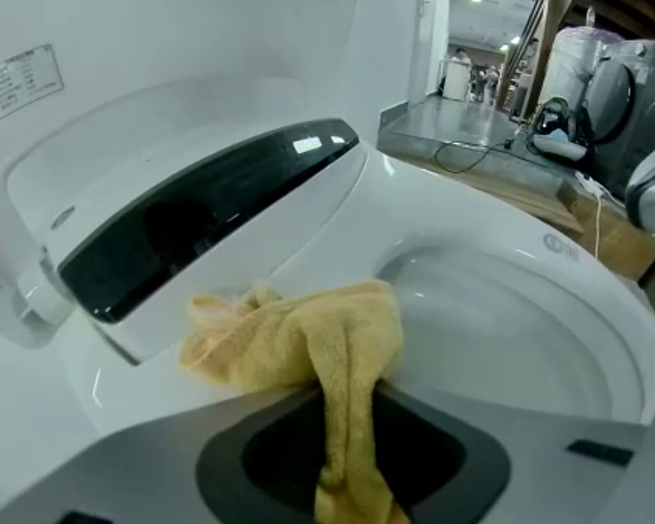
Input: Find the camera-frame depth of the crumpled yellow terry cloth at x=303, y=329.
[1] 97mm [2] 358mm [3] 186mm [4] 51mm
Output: 1
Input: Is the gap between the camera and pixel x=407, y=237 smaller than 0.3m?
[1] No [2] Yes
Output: 2
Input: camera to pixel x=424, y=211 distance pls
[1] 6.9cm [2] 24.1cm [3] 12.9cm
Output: 2
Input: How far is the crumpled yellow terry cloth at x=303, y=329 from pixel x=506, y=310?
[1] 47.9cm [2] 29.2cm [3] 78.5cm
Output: 2
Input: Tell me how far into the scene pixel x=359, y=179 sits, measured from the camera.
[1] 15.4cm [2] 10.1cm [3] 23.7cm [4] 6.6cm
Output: 3
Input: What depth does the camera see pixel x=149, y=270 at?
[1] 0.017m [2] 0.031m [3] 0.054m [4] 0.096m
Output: 4
